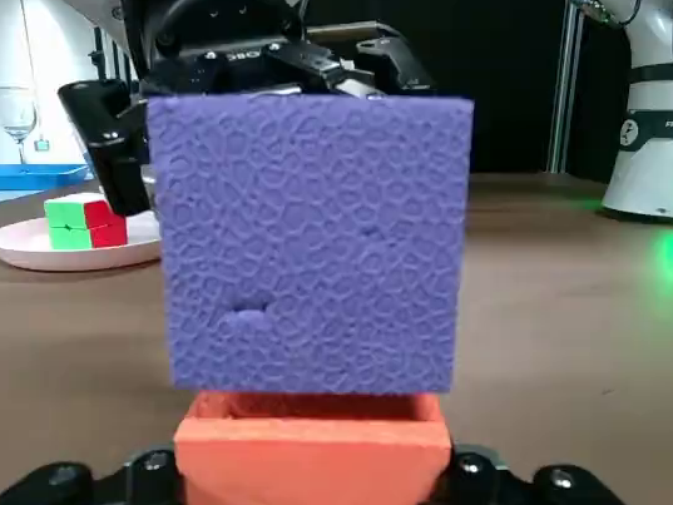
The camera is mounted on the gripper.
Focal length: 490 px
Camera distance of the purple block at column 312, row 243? roughly 89 mm
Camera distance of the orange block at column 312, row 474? roughly 100 mm
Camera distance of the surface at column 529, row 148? roughly 1331 mm
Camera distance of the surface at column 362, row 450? roughly 98 mm
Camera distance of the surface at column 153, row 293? roughly 372 mm
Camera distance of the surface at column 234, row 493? roughly 102 mm
